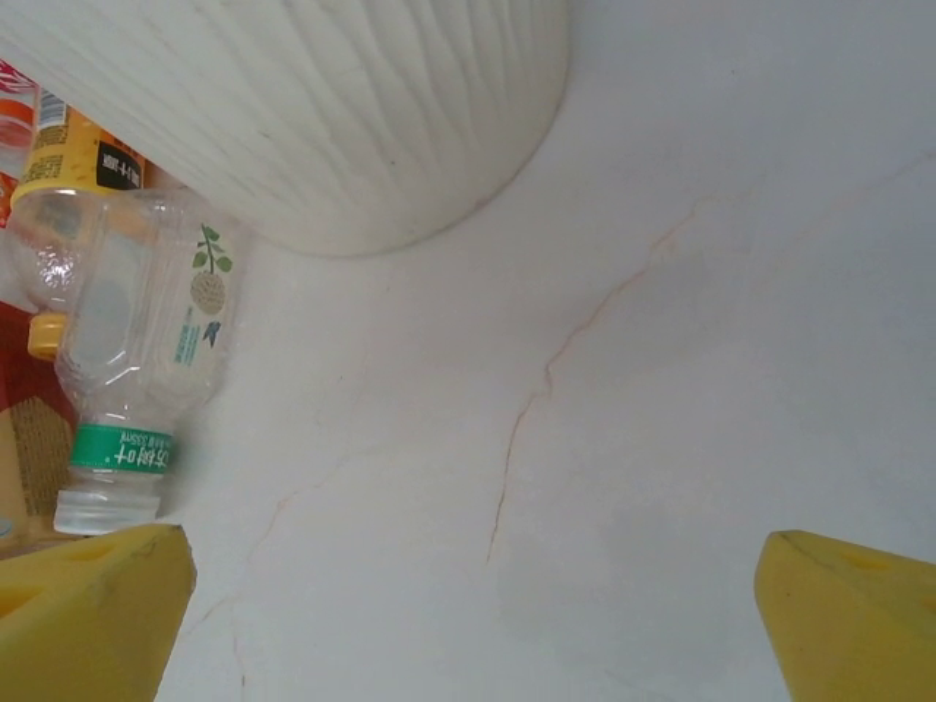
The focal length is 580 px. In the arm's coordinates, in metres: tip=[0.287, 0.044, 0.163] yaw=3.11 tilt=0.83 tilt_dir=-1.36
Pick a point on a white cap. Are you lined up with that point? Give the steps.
White cap: pixel (82, 512)
Spot straight below the gripper: (566, 553)
Gap right in the image ≈ -0.204 m
Gap up in the image ≈ 0.014 m
Image right, in the arm's axes = (cos(yaw), sin(yaw)) = (cos(3.11), sin(3.11)) = (-1.000, 0.032)
Image up, in the arm's axes = (-sin(yaw), cos(yaw)) = (-0.032, -1.000)
Move = gap right · image right + gap up · image up = -0.204 · (-1.000, 0.032) + 0.014 · (-0.032, -1.000) = (0.204, -0.021) m
Goal = tip + move = (0.287, 0.044) + (0.204, -0.021) = (0.491, 0.023) m
Length of the move = √(0.204² + (-0.021)²) = 0.205 m
Lined up (within 0.02 m)? 0.205 ≥ 0.02, so no
